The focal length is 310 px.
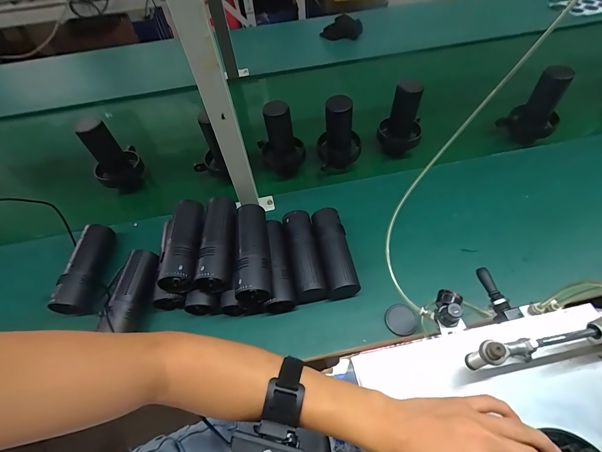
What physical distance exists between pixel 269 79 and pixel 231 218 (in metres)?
0.691

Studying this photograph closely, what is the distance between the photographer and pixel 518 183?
0.660m

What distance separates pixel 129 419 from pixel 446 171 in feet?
2.756

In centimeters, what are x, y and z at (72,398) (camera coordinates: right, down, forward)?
(-17.2, 13.0, 23.1)

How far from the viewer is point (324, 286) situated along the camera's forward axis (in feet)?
1.675

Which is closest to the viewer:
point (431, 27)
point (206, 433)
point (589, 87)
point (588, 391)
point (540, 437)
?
point (540, 437)

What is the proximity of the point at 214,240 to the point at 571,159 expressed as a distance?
80.8cm

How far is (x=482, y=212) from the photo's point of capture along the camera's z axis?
627 millimetres

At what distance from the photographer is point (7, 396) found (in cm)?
20.1

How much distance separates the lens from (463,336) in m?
0.374

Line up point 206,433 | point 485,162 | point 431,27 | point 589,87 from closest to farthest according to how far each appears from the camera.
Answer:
1. point 206,433
2. point 485,162
3. point 589,87
4. point 431,27

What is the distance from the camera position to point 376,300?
1.746 ft

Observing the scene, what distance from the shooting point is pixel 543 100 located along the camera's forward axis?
68.1cm

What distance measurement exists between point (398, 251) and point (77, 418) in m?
0.529

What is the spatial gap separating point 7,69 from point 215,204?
6.030 feet

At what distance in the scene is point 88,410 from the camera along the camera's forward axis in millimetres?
240

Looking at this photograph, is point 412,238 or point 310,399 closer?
point 310,399

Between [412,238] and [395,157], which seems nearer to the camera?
[412,238]

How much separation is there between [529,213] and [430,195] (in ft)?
0.673

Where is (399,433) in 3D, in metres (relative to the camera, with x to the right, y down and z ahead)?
(0.086, 0.183, 0.270)

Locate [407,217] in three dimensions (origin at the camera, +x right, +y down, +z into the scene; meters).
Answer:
(0.210, -0.017, 0.606)

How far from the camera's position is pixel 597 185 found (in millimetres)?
660

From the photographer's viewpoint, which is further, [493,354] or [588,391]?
[588,391]
